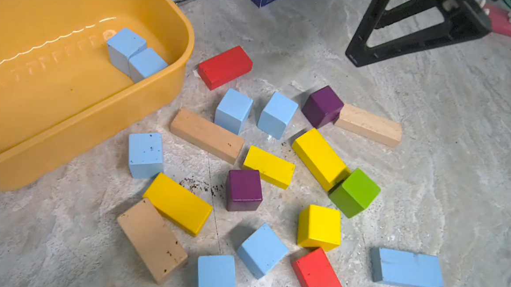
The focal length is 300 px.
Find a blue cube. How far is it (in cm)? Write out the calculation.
Pixel: (235, 105)
Edge pixels: (224, 128), (241, 93)
Span in the image = sqrt((241 - 224)^2 + (128 - 93)^2) = 39 px
True span ≈ 3.8 cm
Depth = focal length * true span / span in the image = 300 * 3.8 / 39 = 29.2 cm
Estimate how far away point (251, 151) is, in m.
0.305
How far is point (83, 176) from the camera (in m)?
0.282
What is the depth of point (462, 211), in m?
0.328
